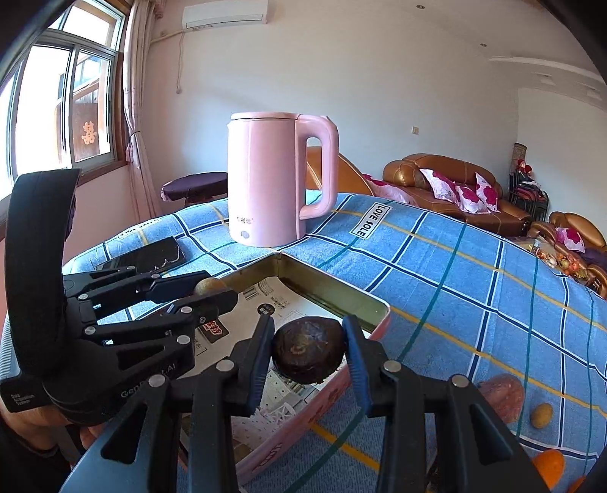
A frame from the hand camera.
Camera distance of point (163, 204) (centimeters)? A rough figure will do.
It's about 183 cm away.
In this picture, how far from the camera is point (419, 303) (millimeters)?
Its depth is about 259 mm.
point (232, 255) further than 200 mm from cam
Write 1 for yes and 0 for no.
1
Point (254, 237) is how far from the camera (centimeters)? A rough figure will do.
Looks like 37 cm.
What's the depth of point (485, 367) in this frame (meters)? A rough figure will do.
Around 0.17 m.
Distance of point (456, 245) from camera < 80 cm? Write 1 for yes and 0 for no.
1
